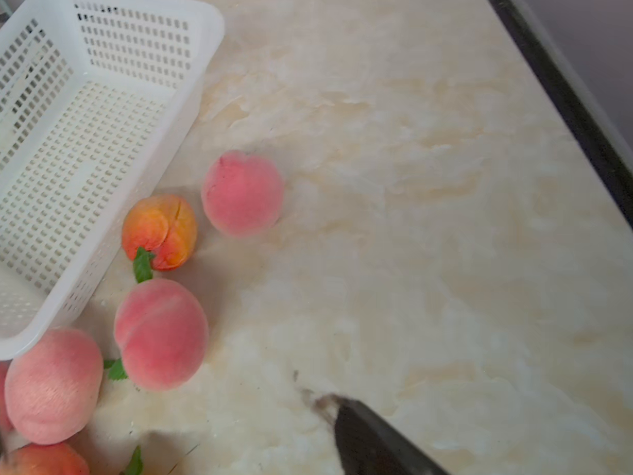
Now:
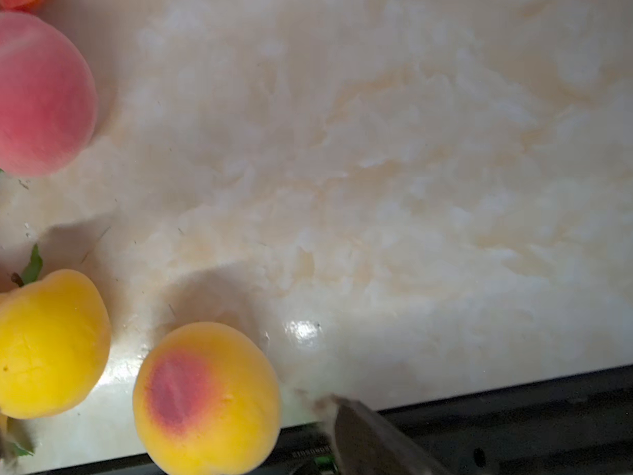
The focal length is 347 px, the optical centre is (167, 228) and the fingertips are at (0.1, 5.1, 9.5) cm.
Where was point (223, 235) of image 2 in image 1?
out of view
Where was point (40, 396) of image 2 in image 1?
out of view
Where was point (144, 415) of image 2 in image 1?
out of view
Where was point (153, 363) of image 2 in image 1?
out of view
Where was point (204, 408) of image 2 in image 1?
out of view
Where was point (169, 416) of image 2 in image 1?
out of view
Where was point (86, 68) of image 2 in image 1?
[205, 322]
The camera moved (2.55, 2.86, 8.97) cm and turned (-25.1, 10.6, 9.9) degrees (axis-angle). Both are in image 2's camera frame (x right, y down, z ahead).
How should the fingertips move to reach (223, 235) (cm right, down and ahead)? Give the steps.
Same point in image 1: out of view, so can't triangulate
Depth ≈ 23.9 cm
Right of the camera = (x - centre x) * depth / focal length = (223 - 167) * 23.9 / 347 = 3.9 cm
Down from the camera = (y - centre y) * depth / focal length = (235 - 228) * 23.9 / 347 = 0.5 cm
From the fingertips = (right, down, depth) - fingertips = (3.9, 0.5, 23.9) - (0.1, 5.1, 9.5) = (3.8, -4.6, 14.4) cm
If I closed now, would that point be between the fingertips? no
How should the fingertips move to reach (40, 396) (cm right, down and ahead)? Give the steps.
Same point in image 1: out of view, so can't triangulate
Depth ≈ 18.7 cm
Right of the camera ≈ -6.8 cm
Down from the camera ≈ 8.5 cm
From the fingertips = (right, down, depth) - fingertips = (-6.8, 8.5, 18.7) - (0.1, 5.1, 9.5) = (-6.9, 3.4, 9.2) cm
If I closed now, would that point be between the fingertips? no
